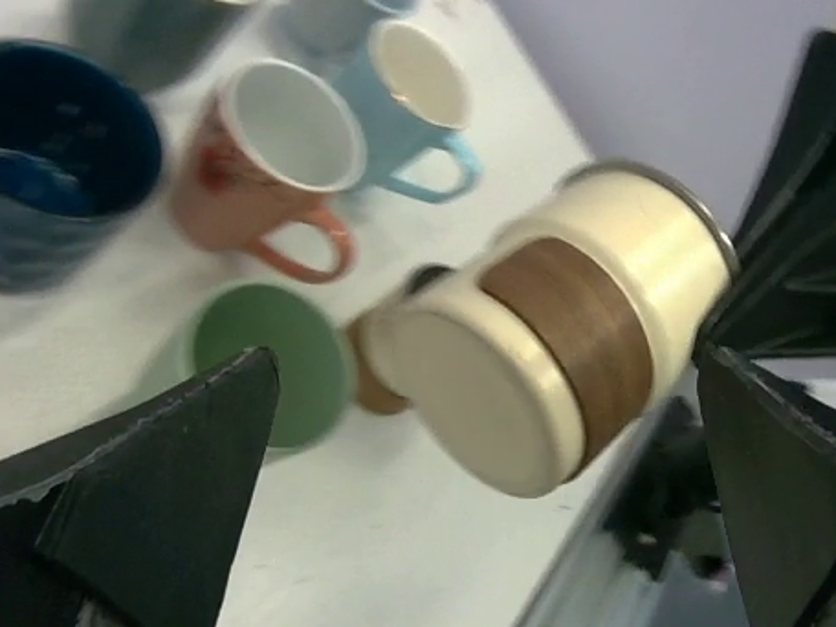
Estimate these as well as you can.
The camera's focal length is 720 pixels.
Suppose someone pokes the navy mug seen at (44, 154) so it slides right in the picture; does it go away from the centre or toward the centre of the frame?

toward the centre

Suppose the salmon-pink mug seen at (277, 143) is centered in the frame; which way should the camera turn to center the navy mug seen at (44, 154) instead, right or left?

left

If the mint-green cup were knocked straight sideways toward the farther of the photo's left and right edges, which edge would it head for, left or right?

right

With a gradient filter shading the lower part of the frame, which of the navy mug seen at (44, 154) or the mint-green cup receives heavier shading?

the mint-green cup

